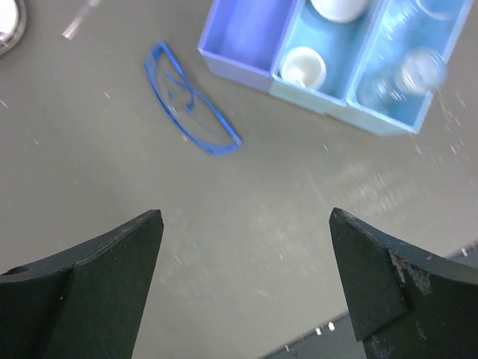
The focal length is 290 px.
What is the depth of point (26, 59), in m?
0.35
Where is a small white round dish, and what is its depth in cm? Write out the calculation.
Location: (342, 11)
Edge pixels: (317, 11), (364, 11)
Apparent size = 364 - 317 = 47 px
Real size ≈ 5.3 cm
Depth = focal length * real size / apparent size = 290 * 5.3 / 47 = 32.7 cm
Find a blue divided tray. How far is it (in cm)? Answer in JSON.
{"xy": [248, 37], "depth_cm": 34.0}
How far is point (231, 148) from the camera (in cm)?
34.6
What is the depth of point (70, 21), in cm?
34.5
